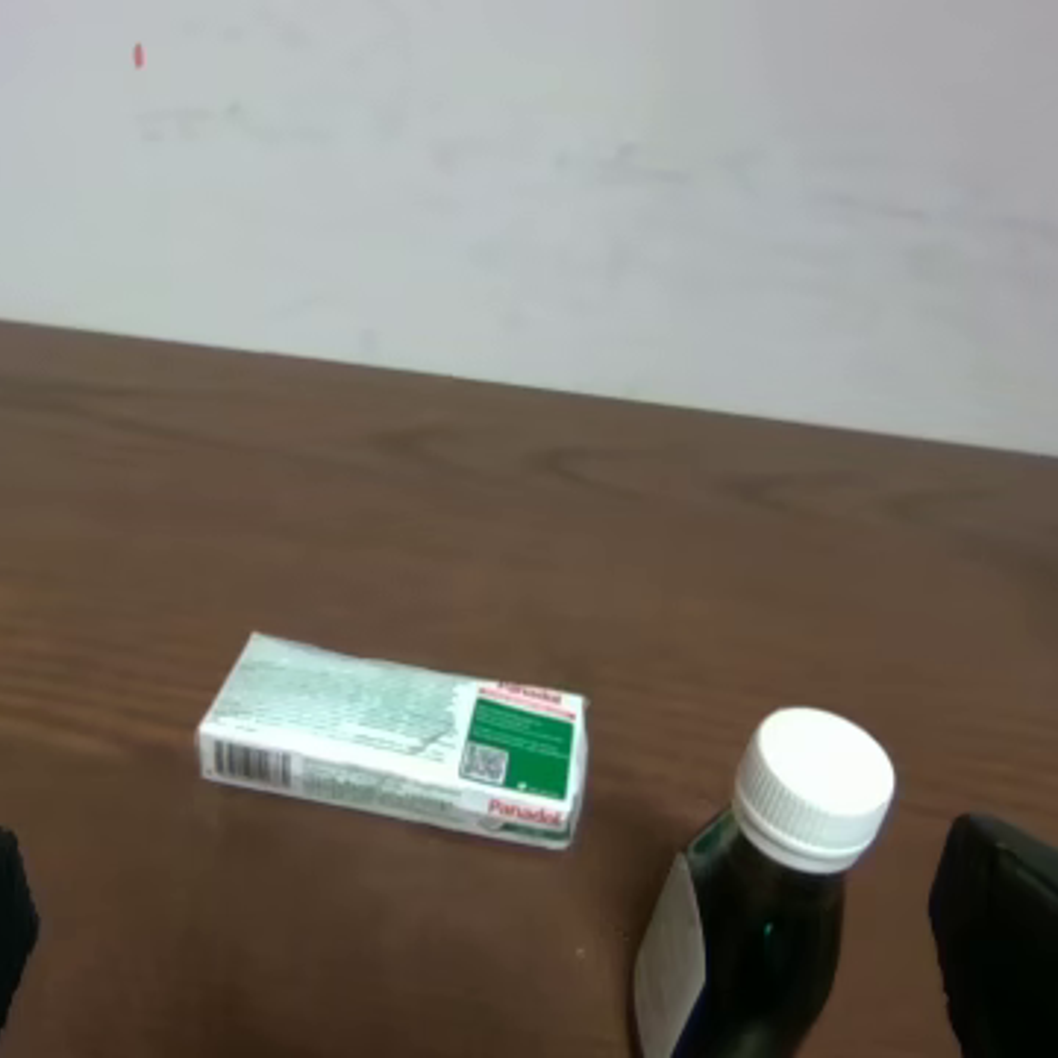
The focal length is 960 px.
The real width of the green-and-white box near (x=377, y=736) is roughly 2 inches.
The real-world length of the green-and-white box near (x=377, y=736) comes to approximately 5 inches.
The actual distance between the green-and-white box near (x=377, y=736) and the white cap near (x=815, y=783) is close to 6 inches.
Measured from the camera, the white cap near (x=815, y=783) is 8 inches away.
